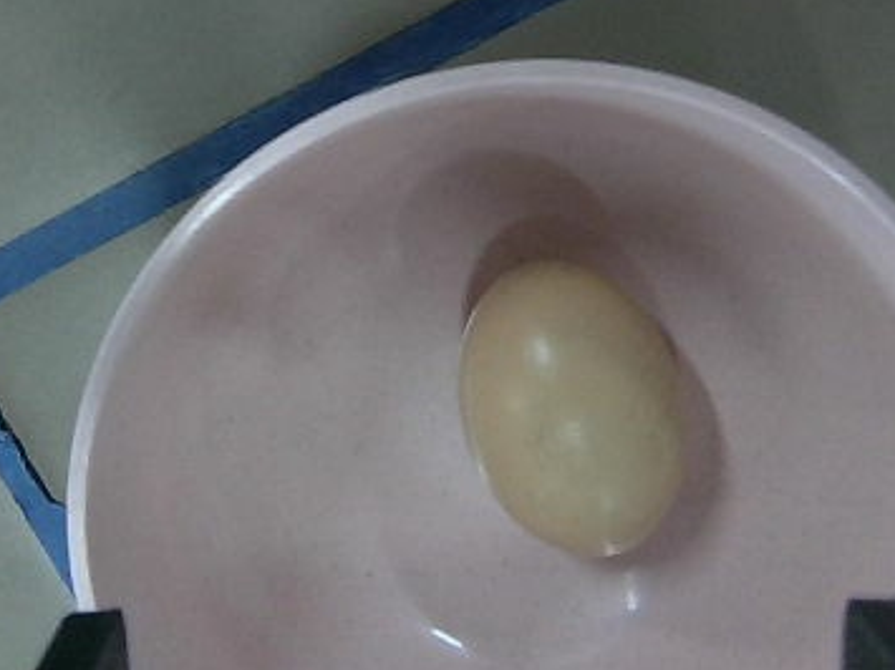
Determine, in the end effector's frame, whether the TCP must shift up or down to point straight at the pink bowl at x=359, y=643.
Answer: down
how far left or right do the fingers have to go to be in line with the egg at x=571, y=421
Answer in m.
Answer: 0.021 meters right
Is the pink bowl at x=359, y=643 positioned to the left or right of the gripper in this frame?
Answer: left
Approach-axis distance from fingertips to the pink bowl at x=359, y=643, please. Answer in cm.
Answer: ~7.2 centimeters
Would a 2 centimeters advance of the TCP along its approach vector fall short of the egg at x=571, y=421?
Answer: yes
